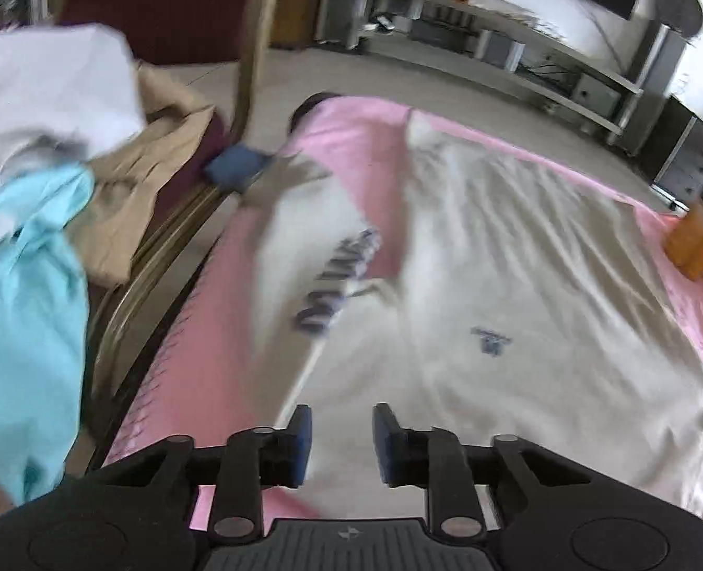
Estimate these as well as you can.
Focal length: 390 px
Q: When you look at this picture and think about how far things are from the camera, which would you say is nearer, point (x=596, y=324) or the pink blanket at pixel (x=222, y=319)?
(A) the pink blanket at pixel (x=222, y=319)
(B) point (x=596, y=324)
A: (A)
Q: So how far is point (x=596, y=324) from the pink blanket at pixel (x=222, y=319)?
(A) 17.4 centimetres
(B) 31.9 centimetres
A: (B)
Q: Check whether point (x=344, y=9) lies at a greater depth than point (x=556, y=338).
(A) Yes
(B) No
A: (A)
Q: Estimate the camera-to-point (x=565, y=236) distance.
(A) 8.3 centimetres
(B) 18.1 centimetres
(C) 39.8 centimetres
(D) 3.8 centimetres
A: (C)
